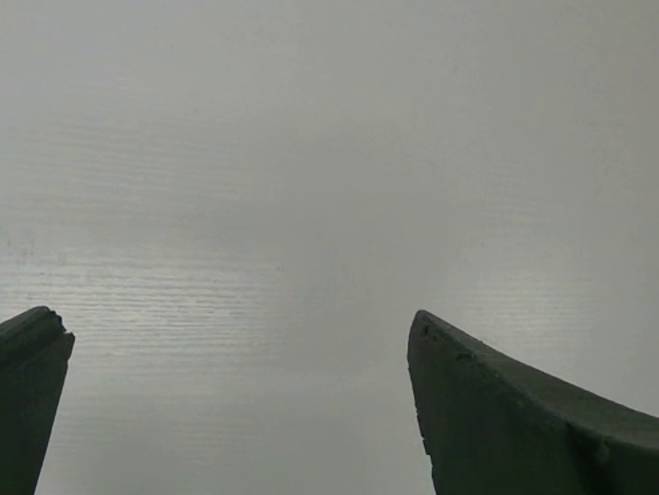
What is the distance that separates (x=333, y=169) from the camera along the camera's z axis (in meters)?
0.34

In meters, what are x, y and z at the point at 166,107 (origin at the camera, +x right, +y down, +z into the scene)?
(-0.091, -0.078, 0.314)

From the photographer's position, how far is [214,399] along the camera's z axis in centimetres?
28.9

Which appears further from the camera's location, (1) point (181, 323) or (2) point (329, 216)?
(2) point (329, 216)

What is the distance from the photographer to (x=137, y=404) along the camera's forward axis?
277mm

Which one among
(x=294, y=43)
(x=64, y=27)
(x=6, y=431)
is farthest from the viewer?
(x=294, y=43)

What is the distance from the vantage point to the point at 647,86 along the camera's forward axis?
0.41 m

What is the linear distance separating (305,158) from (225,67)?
7.0cm

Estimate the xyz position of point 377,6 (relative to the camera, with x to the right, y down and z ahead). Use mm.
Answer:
(28, -150, 367)

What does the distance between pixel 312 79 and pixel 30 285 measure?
7.67 inches

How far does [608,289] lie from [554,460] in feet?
1.06

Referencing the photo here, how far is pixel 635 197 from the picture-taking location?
39.2cm

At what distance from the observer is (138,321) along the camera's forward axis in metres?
0.29

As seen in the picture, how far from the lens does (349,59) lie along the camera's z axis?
13.90 inches

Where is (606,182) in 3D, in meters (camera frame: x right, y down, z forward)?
(0.171, -0.041, 0.388)

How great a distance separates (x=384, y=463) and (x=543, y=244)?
0.529 ft

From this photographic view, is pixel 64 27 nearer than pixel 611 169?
Yes

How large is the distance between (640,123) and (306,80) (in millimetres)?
225

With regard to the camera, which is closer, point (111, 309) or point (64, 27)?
point (111, 309)

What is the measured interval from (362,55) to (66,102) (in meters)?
0.18

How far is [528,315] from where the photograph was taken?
0.35 m

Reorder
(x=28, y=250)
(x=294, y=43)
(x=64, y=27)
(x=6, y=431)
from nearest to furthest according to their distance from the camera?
(x=6, y=431) < (x=28, y=250) < (x=64, y=27) < (x=294, y=43)

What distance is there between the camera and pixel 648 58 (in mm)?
420
